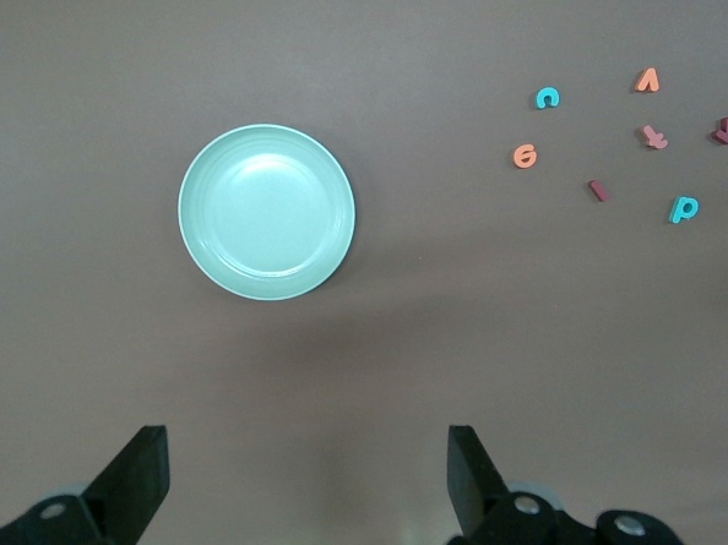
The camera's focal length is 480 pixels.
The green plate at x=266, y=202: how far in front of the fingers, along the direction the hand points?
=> 15.4 in
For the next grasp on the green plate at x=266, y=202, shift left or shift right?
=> left
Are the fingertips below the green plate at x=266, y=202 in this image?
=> yes
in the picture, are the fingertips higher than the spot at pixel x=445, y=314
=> no
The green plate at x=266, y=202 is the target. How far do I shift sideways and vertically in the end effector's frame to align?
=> left by 2.9 in, up by 3.5 in
